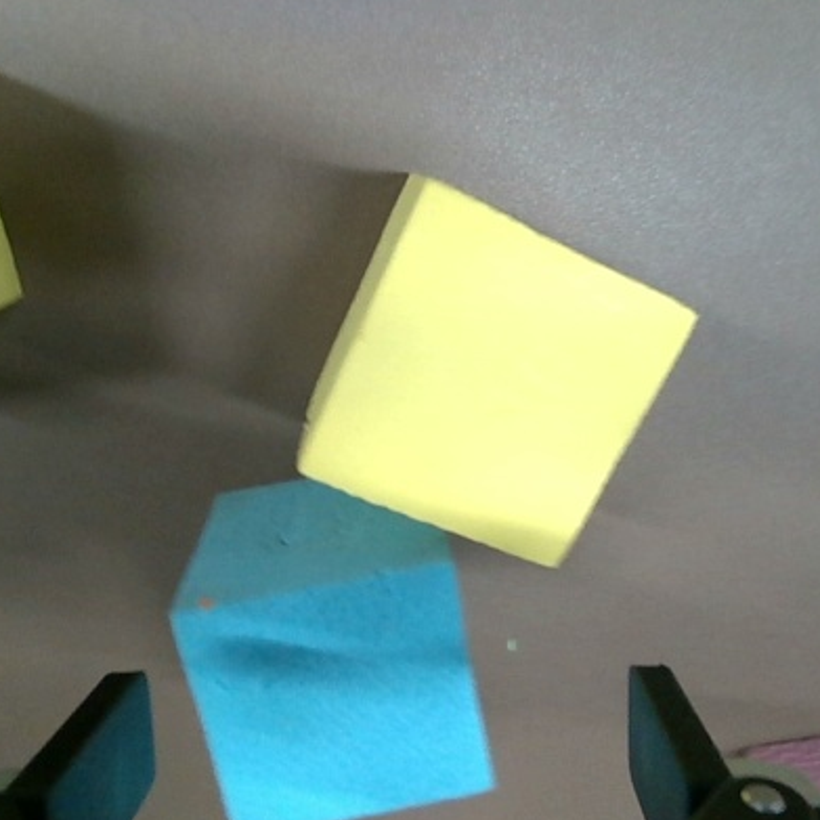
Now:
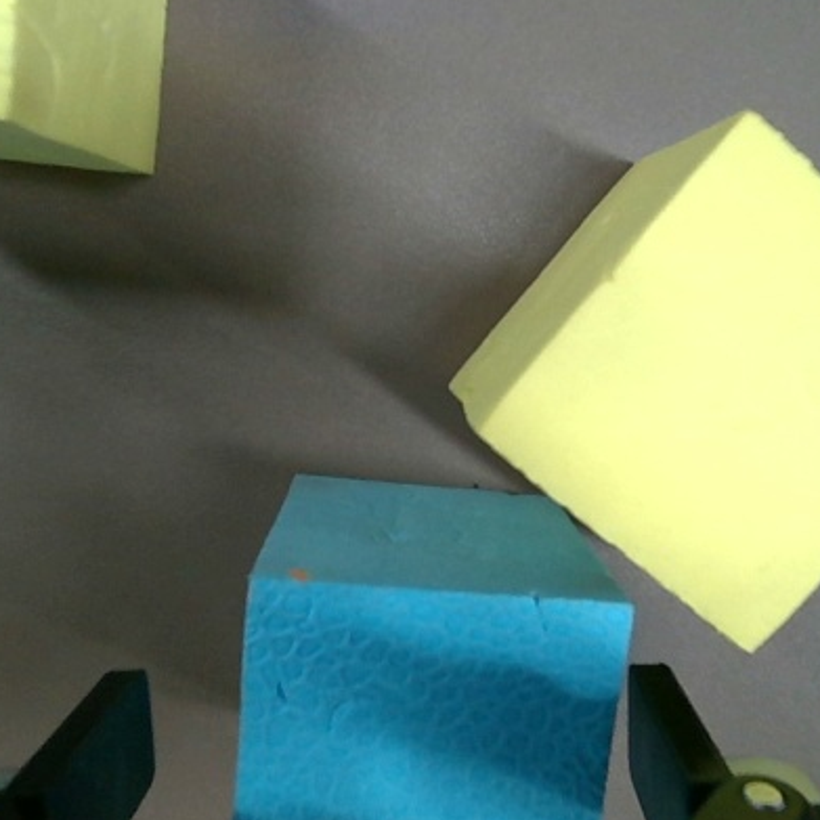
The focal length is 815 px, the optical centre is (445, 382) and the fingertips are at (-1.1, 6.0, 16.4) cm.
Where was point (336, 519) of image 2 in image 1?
[243, 534]
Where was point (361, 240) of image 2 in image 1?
[207, 292]
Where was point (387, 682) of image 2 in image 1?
[298, 658]
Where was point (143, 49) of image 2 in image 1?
out of view
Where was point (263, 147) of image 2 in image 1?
[103, 241]
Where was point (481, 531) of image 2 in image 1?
[354, 516]
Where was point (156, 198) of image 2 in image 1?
[33, 309]
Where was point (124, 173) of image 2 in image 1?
out of view
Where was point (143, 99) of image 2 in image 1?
out of view
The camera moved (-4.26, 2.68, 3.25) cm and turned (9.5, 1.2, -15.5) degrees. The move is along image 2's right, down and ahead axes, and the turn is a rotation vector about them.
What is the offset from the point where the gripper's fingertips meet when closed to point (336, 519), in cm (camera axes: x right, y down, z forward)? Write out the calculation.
Same point in image 1: (243, 534)
Lens distortion: small
Without the rotation = (243, 534) rotated by (-9.5, -1.2, 15.5) degrees = (163, 613)
Shift in x = 163 - 336 = -173 px
Pixels from centre = 163 - 445 = -282 px
Depth = (focal length * move right - pixels from centre * move ahead) / shift = (815 * (-4.26) - (-282) * 3.25) / (-173) = (-3471.9 - (-916.5)) / (-173) = -2555.4 / (-173) = 14.8 cm
Right of the camera = (x - centre x) * depth / focal length = (336 - 445) * 14.8 / 815 = -2.0 cm
Down from the camera = (y - centre y) * depth / focal length = (519 - 382) * 14.8 / 815 = 2.5 cm
From the fingertips = (right, down, depth) - fingertips = (-2.0, 2.5, 14.8) - (-1.1, 6.0, 16.4) = (-0.9, -3.5, -1.6) cm
Between the fingers? no
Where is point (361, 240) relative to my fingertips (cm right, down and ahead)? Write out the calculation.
Same point in image 1: (207, 292)
Lens distortion: small
Without the rotation = (207, 292) rotated by (-9.5, -1.2, 15.5) degrees = (206, 363)
Shift in x = 206 - 361 = -155 px
Pixels from centre = 206 - 445 = -239 px
Depth = (focal length * move right - pixels from centre * move ahead) / shift = (815 * (-4.26) - (-239) * 3.25) / (-155) = (-3471.9 - (-776.75)) / (-155) = -2695.15 / (-155) = 17.4 cm
Right of the camera = (x - centre x) * depth / focal length = (361 - 445) * 17.4 / 815 = -1.8 cm
Down from the camera = (y - centre y) * depth / focal length = (240 - 382) * 17.4 / 815 = -3.0 cm
From the fingertips = (right, down, depth) - fingertips = (-1.8, -3.0, 17.4) - (-1.1, 6.0, 16.4) = (-0.7, -9.0, 1.0) cm
Between the fingers? no
